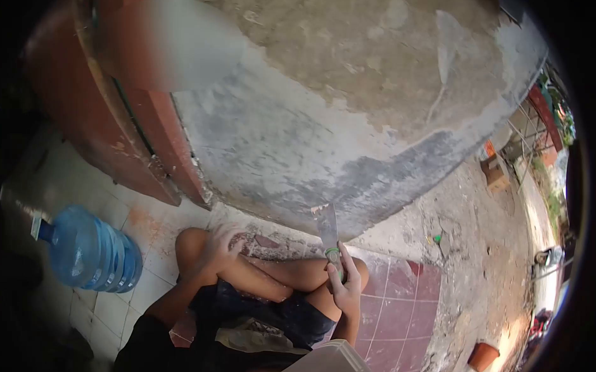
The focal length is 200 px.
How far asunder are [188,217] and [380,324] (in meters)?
0.950

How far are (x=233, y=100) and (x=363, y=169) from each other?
271mm

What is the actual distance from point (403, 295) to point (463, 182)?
1156 millimetres

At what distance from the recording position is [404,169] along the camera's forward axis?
32.1 cm

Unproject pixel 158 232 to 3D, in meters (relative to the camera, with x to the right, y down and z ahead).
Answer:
(-0.568, 0.191, 0.630)

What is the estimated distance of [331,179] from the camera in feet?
1.368

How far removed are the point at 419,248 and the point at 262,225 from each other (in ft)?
2.703

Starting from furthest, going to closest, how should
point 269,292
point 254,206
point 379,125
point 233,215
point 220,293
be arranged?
point 233,215, point 254,206, point 269,292, point 220,293, point 379,125

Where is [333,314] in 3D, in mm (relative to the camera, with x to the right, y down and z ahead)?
(113, 384, 486)

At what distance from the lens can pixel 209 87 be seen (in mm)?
283

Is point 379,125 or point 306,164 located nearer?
point 379,125

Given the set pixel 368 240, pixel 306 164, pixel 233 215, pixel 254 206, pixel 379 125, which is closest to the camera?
pixel 379 125

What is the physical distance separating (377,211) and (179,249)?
0.563m

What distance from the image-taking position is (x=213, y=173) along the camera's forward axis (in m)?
0.553

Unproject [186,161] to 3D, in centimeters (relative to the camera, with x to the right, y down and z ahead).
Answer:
(-29.3, -6.6, 44.9)

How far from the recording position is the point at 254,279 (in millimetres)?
545

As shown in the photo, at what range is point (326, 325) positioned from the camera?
475 millimetres

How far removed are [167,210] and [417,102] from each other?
2.933 ft

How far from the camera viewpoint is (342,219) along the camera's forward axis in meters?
0.565

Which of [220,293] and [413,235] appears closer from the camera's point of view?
[220,293]

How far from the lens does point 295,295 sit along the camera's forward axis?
0.580 meters

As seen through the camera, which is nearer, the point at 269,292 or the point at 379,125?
the point at 379,125

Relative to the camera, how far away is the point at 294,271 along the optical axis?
23.21 inches
